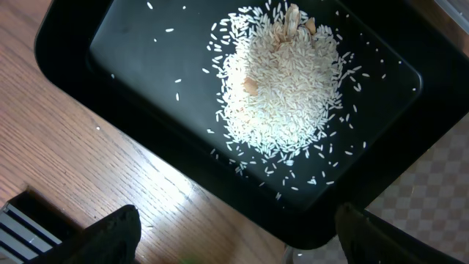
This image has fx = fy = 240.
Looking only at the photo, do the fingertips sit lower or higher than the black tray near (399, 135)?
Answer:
lower
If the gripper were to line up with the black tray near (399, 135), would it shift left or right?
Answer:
right
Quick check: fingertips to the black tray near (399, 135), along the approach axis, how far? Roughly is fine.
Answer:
approx. 11 cm
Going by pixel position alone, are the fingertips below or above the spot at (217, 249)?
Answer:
above
